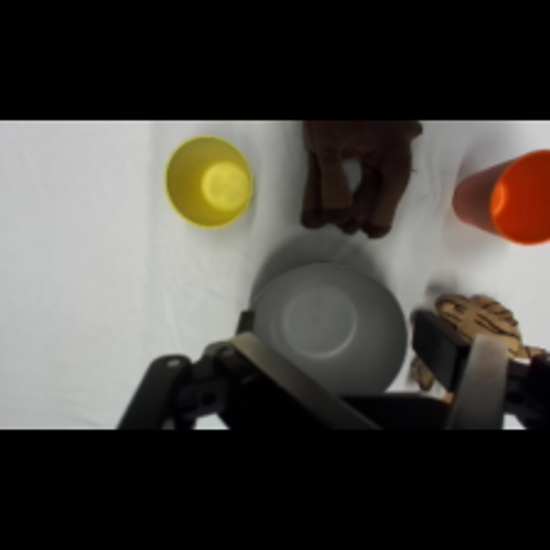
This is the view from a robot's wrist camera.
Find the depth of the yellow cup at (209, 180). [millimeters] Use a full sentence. The camera sees the yellow cup at (209, 180) at a depth of 336 millimeters.
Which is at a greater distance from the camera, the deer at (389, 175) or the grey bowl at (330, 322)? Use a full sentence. Comparing the grey bowl at (330, 322) and the deer at (389, 175), the more distant object is the grey bowl.
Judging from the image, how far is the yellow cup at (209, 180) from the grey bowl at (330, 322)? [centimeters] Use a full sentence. In the real scene, the yellow cup at (209, 180) and the grey bowl at (330, 322) are separated by 22.1 centimeters, point to point.
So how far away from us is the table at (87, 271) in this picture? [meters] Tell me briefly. The depth of the table at (87, 271) is 0.365 meters.
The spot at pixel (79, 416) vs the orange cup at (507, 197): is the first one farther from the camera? Yep.
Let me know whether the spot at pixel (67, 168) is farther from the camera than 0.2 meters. Yep.
